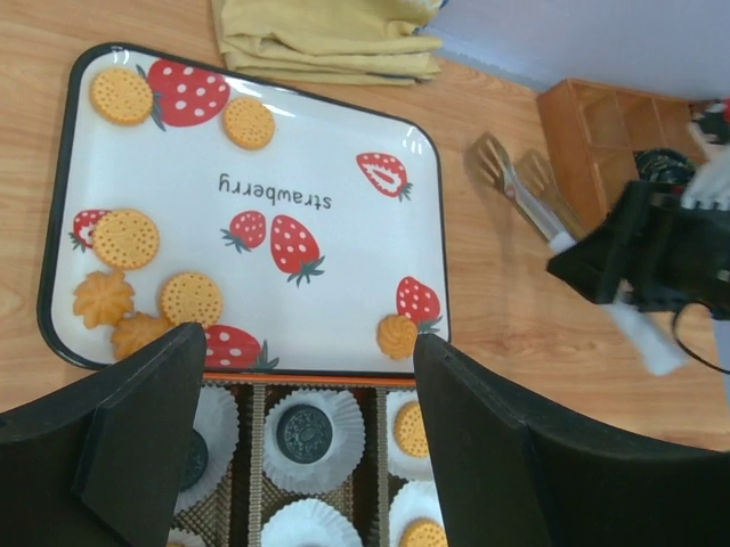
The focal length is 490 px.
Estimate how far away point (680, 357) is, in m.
0.39
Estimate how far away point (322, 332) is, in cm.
43.3
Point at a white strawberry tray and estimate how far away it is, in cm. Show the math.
Position in the image: (303, 219)
Edge pixels: (52, 204), (441, 216)
Size in pixels = √((441 - 52)² + (216 - 204)²) = 389 px
Actual size ≈ 36.0 cm
Distance from the camera = focal length · actual size / size in pixels = 490 · 36.0 / 389 = 45.3 cm
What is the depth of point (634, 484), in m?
0.05
